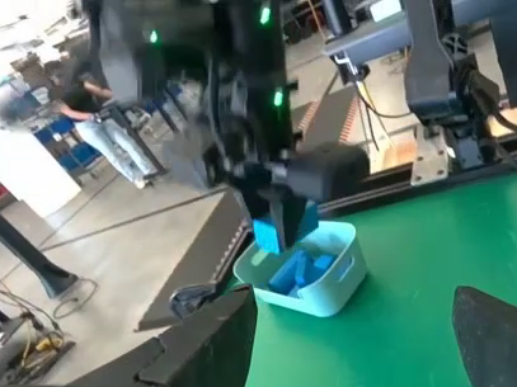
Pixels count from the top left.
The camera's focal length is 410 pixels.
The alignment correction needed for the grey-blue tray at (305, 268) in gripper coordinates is 3 cm to the left and 16 cm down.
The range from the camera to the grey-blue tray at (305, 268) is 51 cm.
